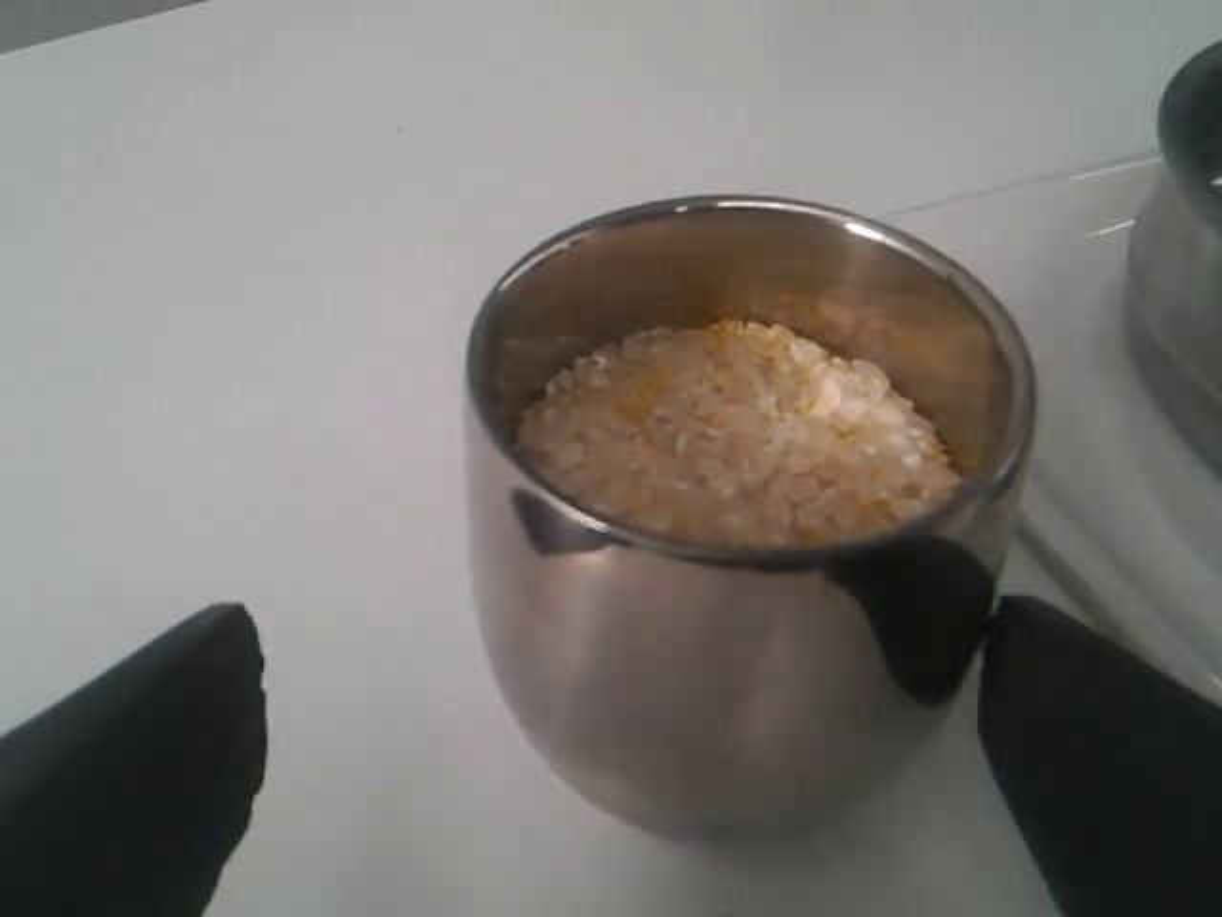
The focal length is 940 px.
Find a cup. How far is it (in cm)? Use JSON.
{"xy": [631, 633], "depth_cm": 10.5}
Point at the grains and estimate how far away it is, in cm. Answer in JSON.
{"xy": [736, 430], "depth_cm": 13.3}
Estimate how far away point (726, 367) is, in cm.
14.3
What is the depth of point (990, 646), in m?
0.118
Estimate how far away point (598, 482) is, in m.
0.125
